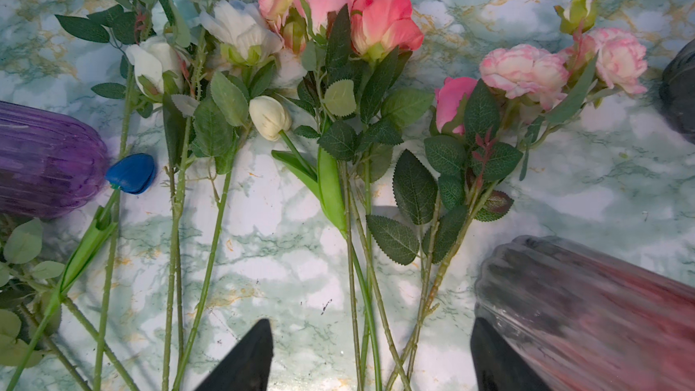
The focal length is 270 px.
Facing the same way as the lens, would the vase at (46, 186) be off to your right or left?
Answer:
left
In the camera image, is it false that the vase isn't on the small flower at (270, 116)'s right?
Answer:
no
